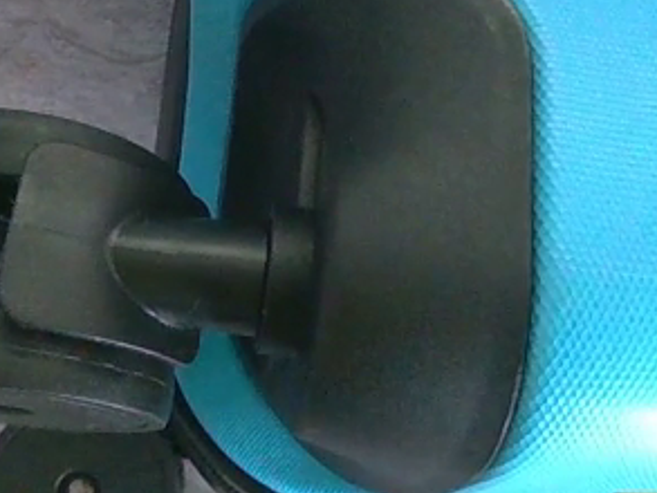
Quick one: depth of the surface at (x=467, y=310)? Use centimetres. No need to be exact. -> 12cm
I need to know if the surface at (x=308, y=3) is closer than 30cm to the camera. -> Yes
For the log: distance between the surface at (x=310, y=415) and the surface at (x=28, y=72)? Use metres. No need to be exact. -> 0.26m
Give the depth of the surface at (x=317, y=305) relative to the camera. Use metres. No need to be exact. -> 0.13m
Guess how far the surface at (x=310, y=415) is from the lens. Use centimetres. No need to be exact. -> 13cm
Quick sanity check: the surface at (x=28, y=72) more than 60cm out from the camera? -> No
